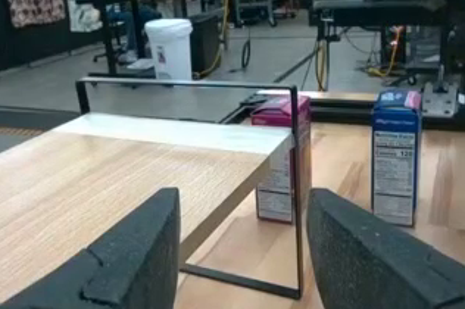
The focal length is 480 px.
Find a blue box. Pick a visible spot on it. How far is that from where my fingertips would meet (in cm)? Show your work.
Where the fingertips would meet: at (245, 208), depth ≈ 11.0 cm
Blue box: at (398, 114), depth ≈ 44.5 cm
Forward = object depth - fingertip depth = 44.5 - 11.0 = 33.5 cm
Right of the fingertips ≈ 17.4 cm
Down from the fingertips ≈ -3.0 cm
Total distance = √(forward² + right² + down²) = √(33.5² + 17.4² + (-3.0)²) = 37.9 cm
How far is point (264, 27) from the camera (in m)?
5.774
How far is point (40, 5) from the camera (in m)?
5.394
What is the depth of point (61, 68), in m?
5.320
